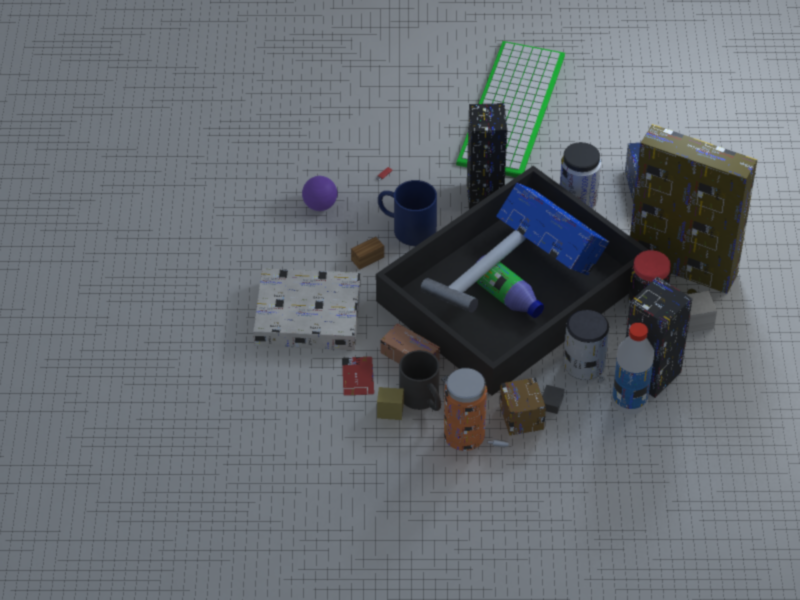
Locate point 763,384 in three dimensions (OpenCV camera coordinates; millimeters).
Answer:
(638, 148, 3780)

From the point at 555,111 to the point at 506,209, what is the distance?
374 millimetres

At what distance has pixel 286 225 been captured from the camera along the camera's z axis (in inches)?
158.83

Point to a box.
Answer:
(307, 309)

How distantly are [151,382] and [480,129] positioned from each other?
2.452ft

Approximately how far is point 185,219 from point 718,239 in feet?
3.261

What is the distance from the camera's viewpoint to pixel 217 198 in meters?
4.081

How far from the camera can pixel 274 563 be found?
3.534m

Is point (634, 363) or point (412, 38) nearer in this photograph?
point (634, 363)

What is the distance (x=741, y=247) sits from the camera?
12.744 feet

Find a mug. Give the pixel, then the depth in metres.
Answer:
(412,211), 3.929 metres

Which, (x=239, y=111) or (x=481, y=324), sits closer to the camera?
(x=481, y=324)

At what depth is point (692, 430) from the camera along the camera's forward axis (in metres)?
3.713

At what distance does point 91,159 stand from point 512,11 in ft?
3.049

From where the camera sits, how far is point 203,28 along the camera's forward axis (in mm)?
4397

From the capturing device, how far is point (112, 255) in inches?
156.91

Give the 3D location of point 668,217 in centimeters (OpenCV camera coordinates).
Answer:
(48.0, -14.7, 385.0)

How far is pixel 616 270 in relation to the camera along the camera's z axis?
3.953 m

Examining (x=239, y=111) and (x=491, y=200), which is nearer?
(x=491, y=200)
